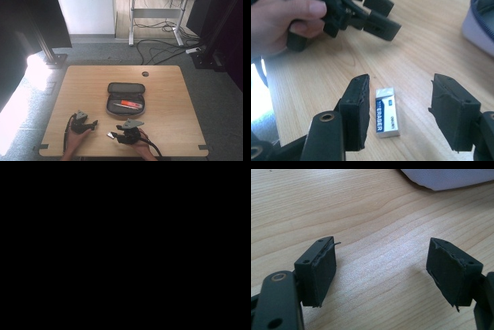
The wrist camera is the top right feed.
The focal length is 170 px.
* **the small white eraser at (387, 111) distance from viewpoint:** 6 in
